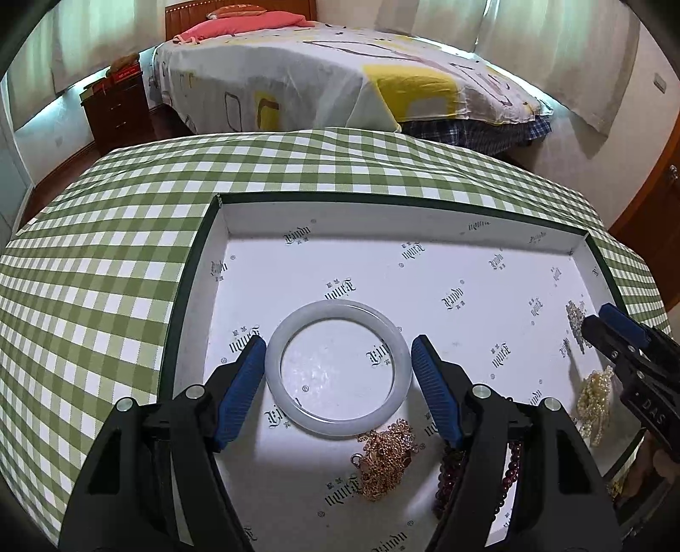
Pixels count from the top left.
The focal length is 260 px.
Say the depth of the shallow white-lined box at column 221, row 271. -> 14.8 cm
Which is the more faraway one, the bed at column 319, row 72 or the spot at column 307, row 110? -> the spot at column 307, row 110
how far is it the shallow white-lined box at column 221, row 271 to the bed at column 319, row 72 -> 31.8 cm
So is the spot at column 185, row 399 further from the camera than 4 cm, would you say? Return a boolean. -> true
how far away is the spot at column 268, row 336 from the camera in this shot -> 13.0 cm
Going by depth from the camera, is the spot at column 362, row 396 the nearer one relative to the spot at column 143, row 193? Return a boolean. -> true
